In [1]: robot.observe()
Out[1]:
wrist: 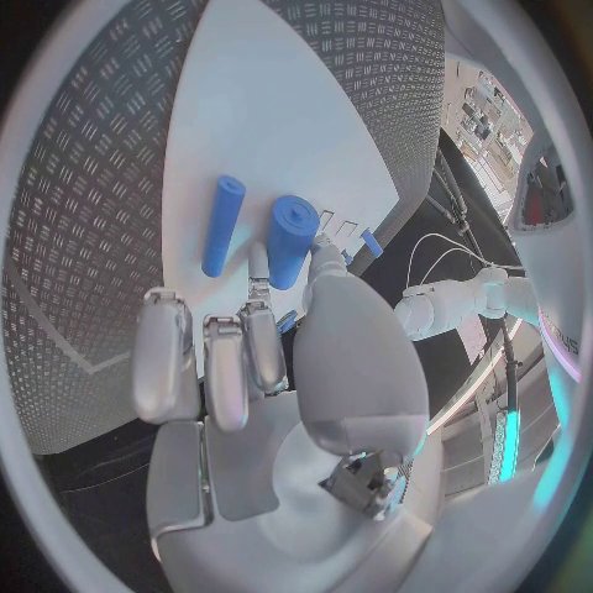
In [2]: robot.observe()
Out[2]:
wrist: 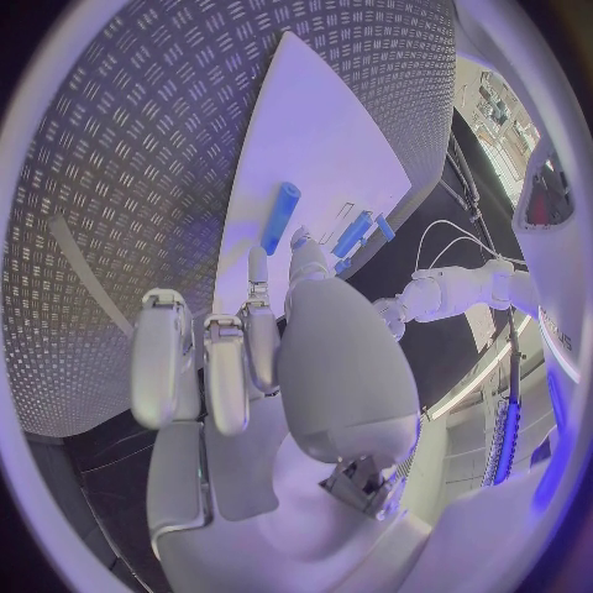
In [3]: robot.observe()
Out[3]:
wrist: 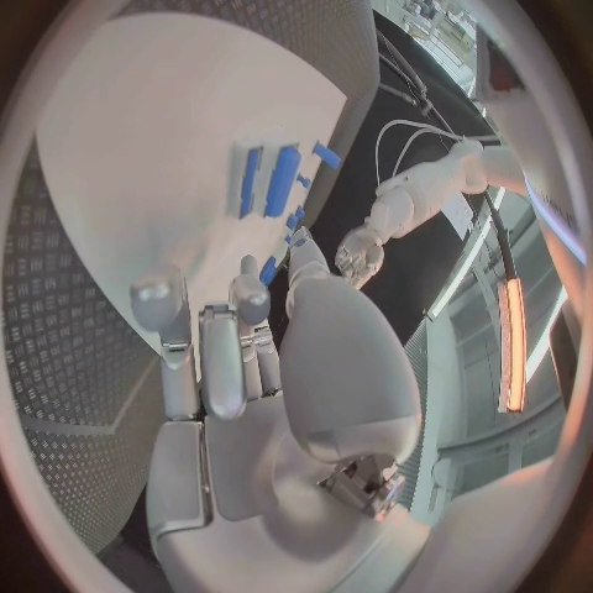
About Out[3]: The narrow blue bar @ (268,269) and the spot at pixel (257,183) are 22.9 centimeters apart.
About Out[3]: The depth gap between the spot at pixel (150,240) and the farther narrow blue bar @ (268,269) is 28.2 centimeters.
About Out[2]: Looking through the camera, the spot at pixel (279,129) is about 7.9 centimeters away.
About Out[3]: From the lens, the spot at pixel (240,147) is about 10.0 centimeters away.
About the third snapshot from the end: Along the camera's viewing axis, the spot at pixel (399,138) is 14.6 centimeters out.
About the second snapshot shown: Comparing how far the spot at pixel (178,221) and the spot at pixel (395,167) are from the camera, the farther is the spot at pixel (395,167).
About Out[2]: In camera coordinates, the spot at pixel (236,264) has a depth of 15.5 centimeters.
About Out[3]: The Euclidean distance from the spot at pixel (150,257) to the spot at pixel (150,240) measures 1.0 centimeters.
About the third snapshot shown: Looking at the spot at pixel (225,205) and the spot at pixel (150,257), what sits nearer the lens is the spot at pixel (150,257).
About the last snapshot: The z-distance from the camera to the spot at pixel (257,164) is 11.4 centimeters.
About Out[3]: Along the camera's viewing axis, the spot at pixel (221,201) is 12.3 centimeters out.
